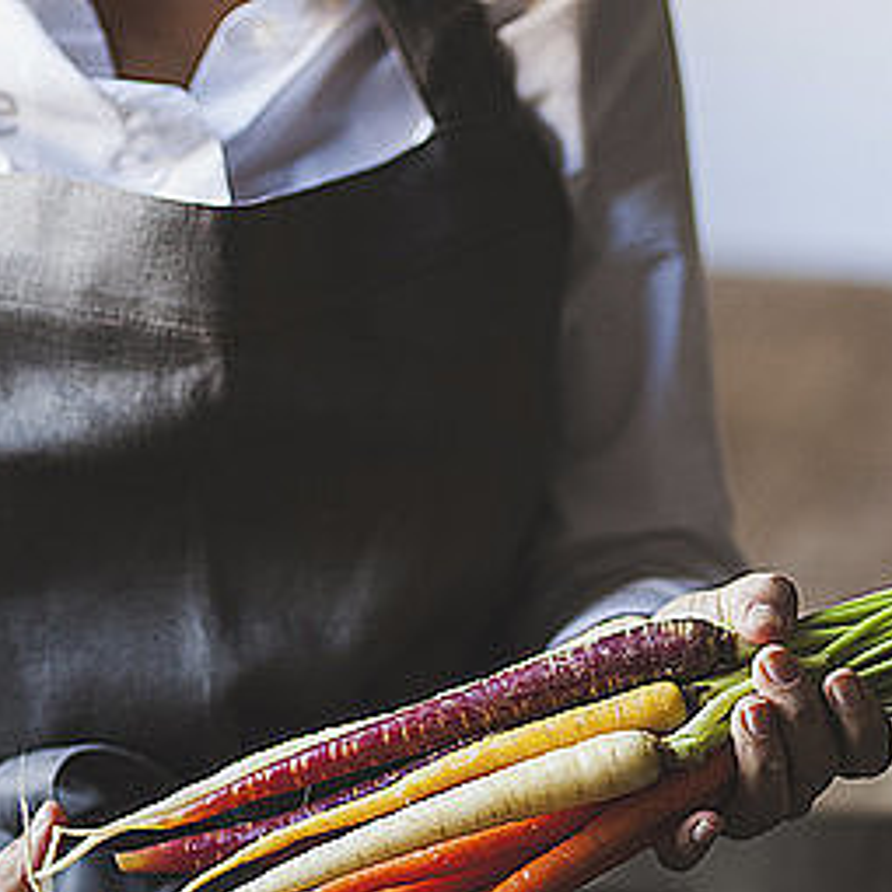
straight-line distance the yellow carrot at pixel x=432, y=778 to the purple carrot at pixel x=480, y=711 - 0.025 metres
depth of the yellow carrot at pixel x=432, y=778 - 1.095 metres
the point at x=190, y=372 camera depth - 1.126 metres
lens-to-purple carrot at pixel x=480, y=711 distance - 1.101 metres
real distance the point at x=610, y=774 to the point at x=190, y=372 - 0.183 metres
